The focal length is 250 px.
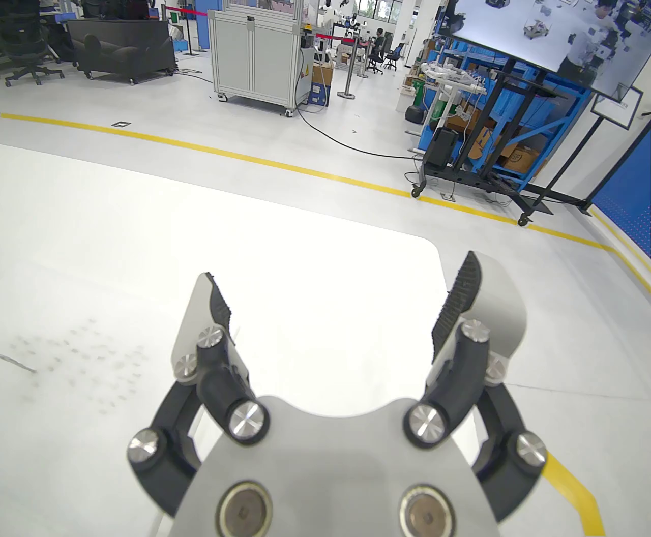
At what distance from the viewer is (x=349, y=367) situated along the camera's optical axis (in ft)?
0.867

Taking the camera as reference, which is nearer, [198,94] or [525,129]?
[525,129]

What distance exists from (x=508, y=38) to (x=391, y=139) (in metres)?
1.520

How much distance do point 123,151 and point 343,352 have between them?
2.324 meters

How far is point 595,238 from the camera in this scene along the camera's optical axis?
82.17 inches

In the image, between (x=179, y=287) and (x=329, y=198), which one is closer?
(x=179, y=287)

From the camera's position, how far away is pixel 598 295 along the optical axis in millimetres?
1535

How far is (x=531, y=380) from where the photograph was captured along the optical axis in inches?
40.30

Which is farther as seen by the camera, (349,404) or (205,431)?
(349,404)

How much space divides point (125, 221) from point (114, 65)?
3859mm

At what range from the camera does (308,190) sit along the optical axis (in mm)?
1814

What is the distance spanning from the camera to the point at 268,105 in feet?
9.937

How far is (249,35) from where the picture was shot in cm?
238.4

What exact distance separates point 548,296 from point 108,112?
3888 mm

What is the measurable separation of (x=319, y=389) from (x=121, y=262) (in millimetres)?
299

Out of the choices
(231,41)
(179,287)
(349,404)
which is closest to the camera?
(349,404)

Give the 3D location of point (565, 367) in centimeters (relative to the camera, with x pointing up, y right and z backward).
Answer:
(-56.9, 110.0, -109.5)

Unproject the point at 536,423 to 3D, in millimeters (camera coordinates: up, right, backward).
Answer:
(-689, 790, -890)

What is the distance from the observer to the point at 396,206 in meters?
1.887

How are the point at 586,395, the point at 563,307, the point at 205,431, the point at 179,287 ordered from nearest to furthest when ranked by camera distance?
the point at 205,431
the point at 179,287
the point at 586,395
the point at 563,307

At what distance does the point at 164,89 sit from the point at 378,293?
150.68 inches

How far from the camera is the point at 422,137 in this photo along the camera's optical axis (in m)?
2.872

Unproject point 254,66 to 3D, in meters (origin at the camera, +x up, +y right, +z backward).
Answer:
(1.985, -0.880, -2.558)
